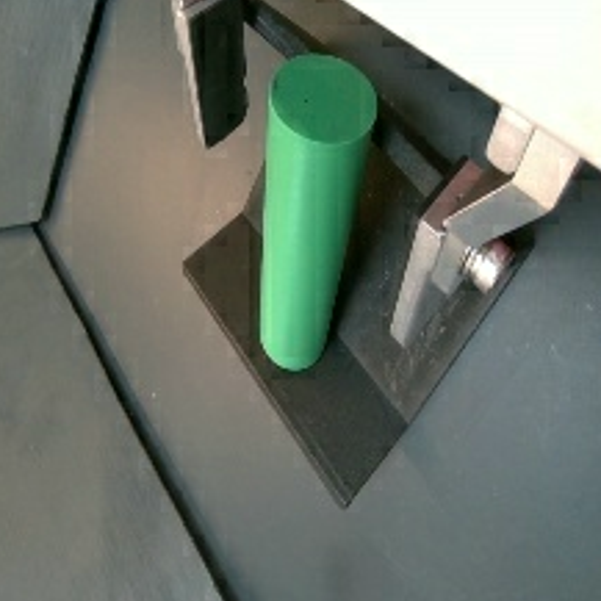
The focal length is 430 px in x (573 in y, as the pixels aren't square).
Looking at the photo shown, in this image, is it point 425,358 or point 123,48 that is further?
point 123,48

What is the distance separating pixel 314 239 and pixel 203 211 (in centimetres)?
13.7

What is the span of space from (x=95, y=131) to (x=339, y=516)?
10.35 inches

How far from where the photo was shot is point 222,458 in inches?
10.59

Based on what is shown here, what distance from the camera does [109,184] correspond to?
1.013ft

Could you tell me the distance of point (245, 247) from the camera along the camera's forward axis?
0.23m

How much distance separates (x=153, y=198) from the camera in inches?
11.20

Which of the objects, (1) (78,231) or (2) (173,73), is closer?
(2) (173,73)

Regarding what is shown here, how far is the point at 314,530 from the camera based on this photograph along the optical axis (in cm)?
23.6

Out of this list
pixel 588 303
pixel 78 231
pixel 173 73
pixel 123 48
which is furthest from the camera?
pixel 78 231

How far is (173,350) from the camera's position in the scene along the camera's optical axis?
0.938 feet

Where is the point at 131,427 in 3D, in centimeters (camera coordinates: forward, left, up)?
(30.2, 11.9, -6.8)

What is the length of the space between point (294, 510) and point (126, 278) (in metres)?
0.17

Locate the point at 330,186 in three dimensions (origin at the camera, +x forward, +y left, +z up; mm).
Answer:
(129, -9, 25)

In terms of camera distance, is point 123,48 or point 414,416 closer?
point 414,416

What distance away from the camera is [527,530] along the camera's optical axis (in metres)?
0.18

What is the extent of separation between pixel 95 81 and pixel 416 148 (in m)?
0.27

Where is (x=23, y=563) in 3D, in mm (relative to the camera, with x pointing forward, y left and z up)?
(271, 178, -127)

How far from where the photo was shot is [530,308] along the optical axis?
0.565 feet

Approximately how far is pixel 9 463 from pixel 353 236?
0.27 meters

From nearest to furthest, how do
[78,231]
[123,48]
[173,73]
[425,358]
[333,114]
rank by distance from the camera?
[333,114] < [425,358] < [173,73] < [123,48] < [78,231]

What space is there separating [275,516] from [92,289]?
195 millimetres

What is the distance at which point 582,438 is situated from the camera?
0.546 ft
